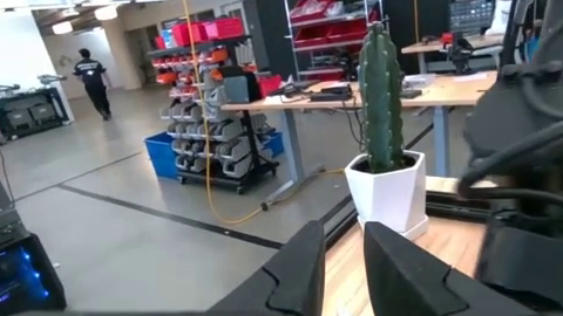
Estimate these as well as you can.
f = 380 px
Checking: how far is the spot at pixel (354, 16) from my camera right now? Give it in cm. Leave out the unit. 451
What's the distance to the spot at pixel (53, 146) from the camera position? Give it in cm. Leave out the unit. 544
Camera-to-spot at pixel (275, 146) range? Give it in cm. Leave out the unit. 356
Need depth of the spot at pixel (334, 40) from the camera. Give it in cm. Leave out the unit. 471
